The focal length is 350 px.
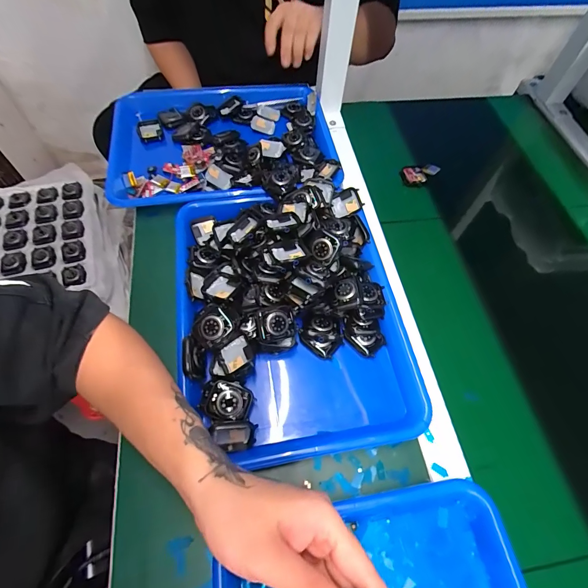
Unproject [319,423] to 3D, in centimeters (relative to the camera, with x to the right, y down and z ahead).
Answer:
(2.6, 13.5, 35.9)

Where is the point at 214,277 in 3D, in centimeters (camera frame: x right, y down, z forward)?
(-9.5, -1.9, 41.1)

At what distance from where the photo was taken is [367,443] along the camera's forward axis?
0.332 metres

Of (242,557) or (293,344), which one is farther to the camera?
(293,344)

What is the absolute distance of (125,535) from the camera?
0.309 meters

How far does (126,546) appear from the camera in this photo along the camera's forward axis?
0.306 metres

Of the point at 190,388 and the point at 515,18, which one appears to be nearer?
the point at 190,388

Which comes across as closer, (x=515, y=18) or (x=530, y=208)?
(x=530, y=208)

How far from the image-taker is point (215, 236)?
438mm

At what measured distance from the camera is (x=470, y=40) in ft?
3.690

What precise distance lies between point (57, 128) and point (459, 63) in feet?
4.589

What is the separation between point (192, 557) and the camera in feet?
0.994

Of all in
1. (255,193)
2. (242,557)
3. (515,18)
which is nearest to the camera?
(242,557)

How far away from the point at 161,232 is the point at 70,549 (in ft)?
1.198

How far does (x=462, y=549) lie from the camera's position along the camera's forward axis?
311mm

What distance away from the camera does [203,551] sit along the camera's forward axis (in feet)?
1.004

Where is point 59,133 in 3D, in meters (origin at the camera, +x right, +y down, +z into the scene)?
(-0.814, -0.555, 1.196)

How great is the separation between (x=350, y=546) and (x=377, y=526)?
0.122 meters

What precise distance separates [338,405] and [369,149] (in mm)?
416

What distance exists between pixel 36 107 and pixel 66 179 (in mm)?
621

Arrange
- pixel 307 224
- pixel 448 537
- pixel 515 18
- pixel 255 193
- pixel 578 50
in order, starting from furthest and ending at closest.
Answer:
pixel 515 18
pixel 578 50
pixel 255 193
pixel 307 224
pixel 448 537

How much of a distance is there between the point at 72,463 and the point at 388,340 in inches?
16.78

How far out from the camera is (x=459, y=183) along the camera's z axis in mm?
838
